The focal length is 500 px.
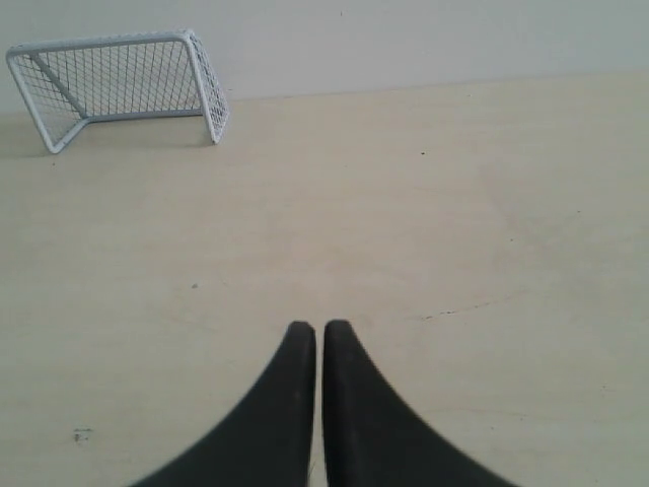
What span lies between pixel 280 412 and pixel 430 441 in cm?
2.3

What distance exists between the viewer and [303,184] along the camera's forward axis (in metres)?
0.499

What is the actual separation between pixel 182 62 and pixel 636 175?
512 mm

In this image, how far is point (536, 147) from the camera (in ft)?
1.683

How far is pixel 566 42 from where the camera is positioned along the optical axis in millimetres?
620

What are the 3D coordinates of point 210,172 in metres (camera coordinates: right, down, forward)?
(-0.120, -0.053, 0.533)

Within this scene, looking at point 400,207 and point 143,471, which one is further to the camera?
point 400,207

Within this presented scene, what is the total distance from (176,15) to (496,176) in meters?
0.423

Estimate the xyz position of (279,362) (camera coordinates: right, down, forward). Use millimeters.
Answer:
(-8, 26, 94)

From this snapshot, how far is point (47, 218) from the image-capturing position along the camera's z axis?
49.1 centimetres

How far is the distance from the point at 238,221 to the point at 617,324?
30.5 cm

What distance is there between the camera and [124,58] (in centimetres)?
62.0

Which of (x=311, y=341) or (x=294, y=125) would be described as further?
(x=294, y=125)

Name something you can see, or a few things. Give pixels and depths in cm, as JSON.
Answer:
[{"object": "goal", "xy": [122, 86], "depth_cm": 64.2}]

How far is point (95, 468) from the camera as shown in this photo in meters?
0.281

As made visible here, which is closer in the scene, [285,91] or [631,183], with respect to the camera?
[631,183]

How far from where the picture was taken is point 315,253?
1.351 ft

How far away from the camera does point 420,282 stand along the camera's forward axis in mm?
373
